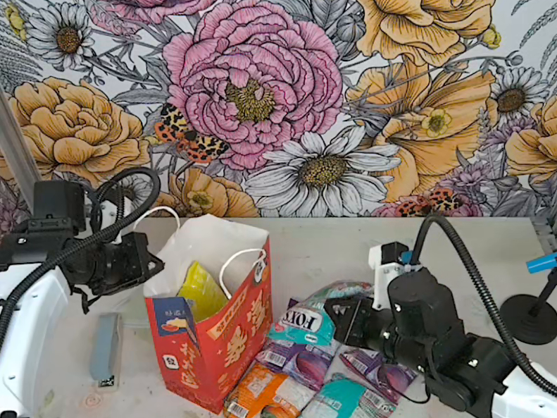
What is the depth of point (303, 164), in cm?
115.8
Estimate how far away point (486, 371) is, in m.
0.560
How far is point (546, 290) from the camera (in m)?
0.992
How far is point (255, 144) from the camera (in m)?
1.119
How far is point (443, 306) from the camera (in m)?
0.576
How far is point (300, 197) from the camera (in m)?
1.234
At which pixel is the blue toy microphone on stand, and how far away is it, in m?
(527, 319), 1.049 m
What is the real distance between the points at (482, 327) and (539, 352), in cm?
11.3
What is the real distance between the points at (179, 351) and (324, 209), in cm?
55.0
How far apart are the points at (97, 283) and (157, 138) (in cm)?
49.7
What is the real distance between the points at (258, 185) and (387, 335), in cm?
62.9
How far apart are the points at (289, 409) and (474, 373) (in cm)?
42.0
